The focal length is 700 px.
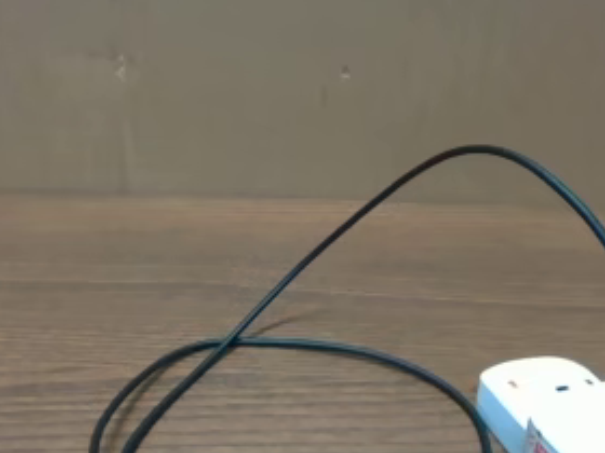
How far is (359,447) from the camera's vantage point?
1.175ft

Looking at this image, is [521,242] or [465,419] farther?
[521,242]

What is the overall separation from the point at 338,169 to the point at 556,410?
35.8 cm

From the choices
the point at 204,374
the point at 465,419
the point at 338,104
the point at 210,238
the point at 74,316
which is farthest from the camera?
the point at 338,104

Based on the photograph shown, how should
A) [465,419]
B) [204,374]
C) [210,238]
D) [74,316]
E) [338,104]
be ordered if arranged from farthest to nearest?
[338,104] → [210,238] → [74,316] → [204,374] → [465,419]

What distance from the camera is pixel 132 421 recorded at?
1.218ft

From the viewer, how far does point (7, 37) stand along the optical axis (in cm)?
59.2

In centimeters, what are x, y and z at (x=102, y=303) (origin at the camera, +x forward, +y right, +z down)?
(47.7, -13.7, 5.2)

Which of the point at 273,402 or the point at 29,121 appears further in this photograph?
the point at 29,121

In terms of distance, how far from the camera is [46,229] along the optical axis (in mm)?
575

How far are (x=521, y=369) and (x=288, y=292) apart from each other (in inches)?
6.90

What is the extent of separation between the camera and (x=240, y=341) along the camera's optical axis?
0.437 meters

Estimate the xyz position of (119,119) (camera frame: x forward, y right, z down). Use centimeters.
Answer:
(61.8, -16.2, -9.5)

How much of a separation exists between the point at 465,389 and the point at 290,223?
240 mm

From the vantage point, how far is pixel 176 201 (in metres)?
0.629

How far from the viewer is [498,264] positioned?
53.5cm

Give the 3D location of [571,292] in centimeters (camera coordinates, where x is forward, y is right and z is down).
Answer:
(50.1, 19.1, 4.7)

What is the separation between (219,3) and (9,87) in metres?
0.202

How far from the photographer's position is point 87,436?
0.360 m

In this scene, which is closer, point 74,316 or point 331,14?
point 74,316

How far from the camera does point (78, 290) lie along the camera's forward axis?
0.491 metres

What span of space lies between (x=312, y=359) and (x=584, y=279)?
22.6 centimetres

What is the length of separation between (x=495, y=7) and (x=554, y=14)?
0.157ft
